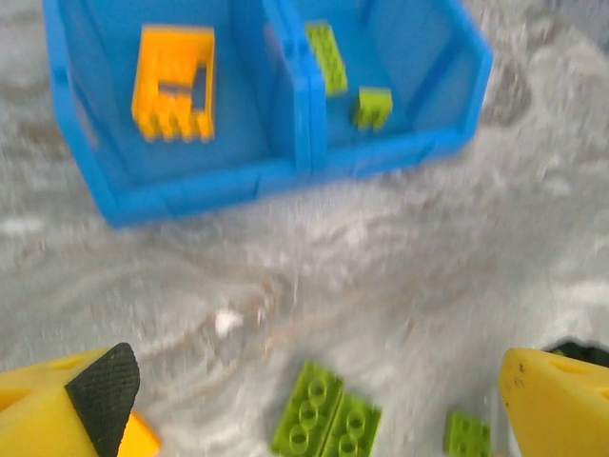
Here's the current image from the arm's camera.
> Which side of the orange lego near [174, 52] is the inner side, facing the green brick near [303, 428], in the image, right or left?
right
> In a left-right flipped copy of this picture, which side would the green brick near [303, 428] be on relative to the orange lego near [174, 52], left or right?
left
